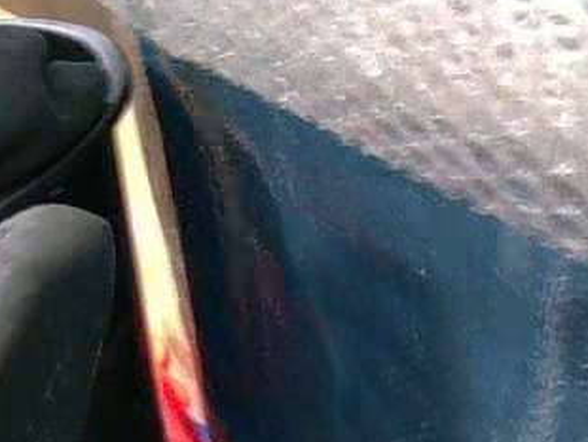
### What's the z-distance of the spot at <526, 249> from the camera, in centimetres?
Roughly 15.8 centimetres

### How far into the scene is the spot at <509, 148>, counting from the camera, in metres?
Roughly 0.144 metres

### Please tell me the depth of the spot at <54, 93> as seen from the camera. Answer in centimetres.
Roughly 25.5 centimetres

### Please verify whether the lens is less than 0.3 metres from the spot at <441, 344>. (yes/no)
Yes

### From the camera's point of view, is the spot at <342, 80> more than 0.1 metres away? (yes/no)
Yes

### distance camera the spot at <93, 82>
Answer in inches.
Roughly 10.6 inches

